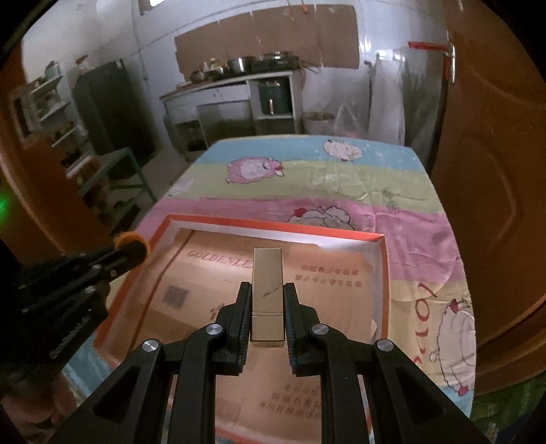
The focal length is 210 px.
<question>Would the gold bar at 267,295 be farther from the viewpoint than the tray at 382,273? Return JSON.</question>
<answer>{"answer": false}</answer>
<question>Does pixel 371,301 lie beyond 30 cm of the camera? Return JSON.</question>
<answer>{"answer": false}</answer>
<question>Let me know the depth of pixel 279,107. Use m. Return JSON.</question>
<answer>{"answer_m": 1.429}</answer>
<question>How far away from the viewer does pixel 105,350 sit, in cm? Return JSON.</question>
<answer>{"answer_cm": 17.2}</answer>
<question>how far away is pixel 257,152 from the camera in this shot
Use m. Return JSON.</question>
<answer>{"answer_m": 0.457}</answer>
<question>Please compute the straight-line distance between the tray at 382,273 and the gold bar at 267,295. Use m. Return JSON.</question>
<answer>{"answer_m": 0.144}</answer>
